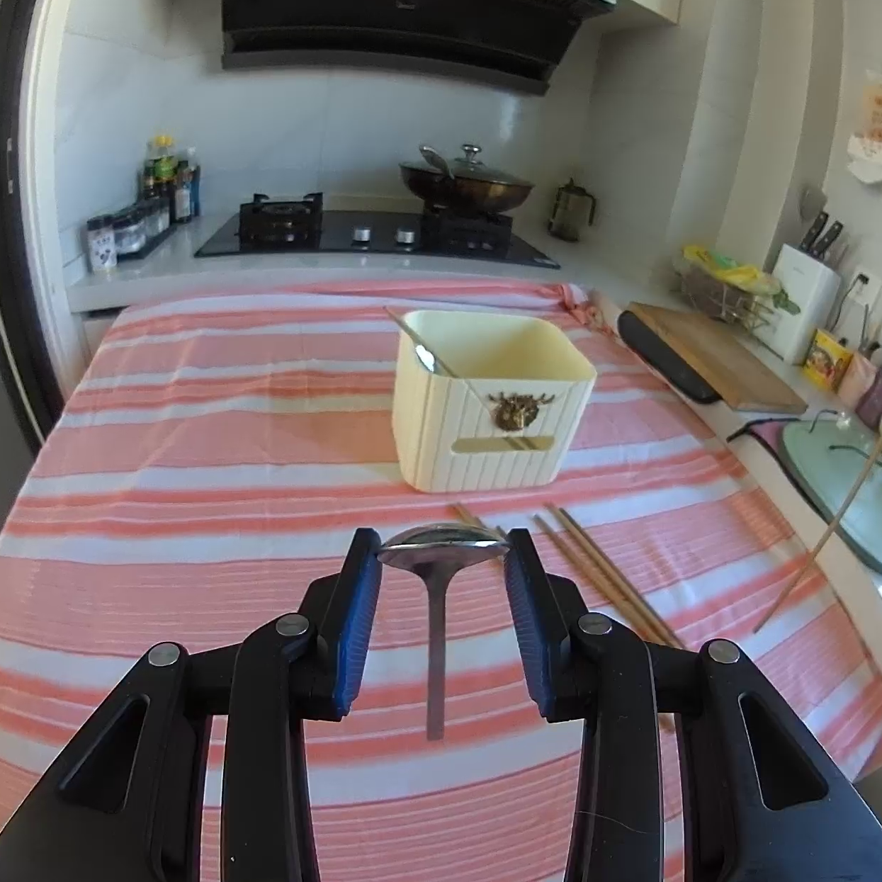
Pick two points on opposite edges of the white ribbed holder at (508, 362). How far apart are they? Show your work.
Real span ~ 18.0 cm
Edges: (489, 489), (498, 313)
Apparent span = sqrt((498 - 489)**2 + (489 - 313)**2) = 176 px
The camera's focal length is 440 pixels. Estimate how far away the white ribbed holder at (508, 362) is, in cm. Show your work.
Depth = focal length * real span / apparent span = 440 * 18.0 / 176 = 45.0 cm
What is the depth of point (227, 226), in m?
0.861
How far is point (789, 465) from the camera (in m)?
0.406
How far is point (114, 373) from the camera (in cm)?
47.1
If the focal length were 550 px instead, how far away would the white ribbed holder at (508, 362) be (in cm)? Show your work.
Depth = focal length * real span / apparent span = 550 * 18.0 / 176 = 56.2 cm
